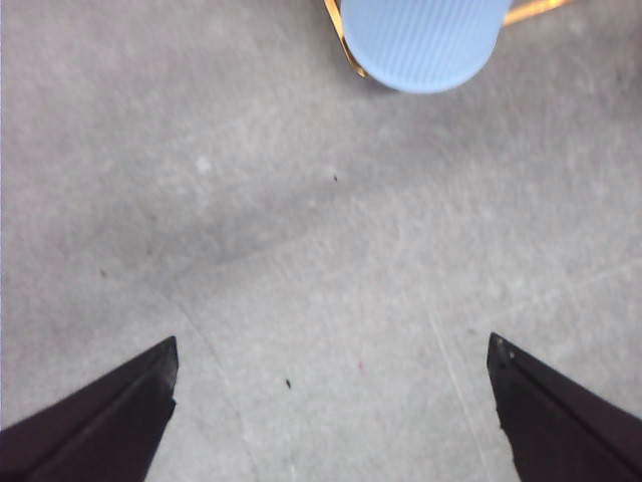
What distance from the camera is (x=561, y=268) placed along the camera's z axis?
0.286 m

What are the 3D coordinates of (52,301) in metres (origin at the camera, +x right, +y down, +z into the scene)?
(-0.164, 0.036, 0.267)

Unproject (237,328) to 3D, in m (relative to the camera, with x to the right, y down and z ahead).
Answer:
(-0.058, 0.053, 0.272)

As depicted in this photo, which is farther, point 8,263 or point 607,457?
point 8,263

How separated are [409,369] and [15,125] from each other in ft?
0.919

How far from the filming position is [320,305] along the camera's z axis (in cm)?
27.6

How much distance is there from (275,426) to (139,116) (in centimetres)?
20.3

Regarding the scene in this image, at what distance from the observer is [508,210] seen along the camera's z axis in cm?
28.8

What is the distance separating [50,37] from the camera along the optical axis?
28.3 cm

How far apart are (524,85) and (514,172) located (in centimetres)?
5.7

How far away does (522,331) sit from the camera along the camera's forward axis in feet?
0.920

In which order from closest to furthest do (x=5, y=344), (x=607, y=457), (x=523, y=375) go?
(x=607, y=457) → (x=523, y=375) → (x=5, y=344)

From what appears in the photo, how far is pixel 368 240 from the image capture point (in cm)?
28.1

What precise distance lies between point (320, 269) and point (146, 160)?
125mm

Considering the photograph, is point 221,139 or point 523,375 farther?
point 221,139

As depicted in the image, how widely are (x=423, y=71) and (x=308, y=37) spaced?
98 mm

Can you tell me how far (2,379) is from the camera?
0.261 meters

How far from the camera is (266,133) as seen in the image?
0.933ft

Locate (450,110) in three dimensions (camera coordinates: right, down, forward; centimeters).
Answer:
(7.5, -8.3, 29.2)

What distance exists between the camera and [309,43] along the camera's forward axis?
0.956 feet

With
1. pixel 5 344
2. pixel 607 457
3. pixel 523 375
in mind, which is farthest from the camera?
pixel 5 344

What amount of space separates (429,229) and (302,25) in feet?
0.502

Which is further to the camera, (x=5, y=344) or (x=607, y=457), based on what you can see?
(x=5, y=344)
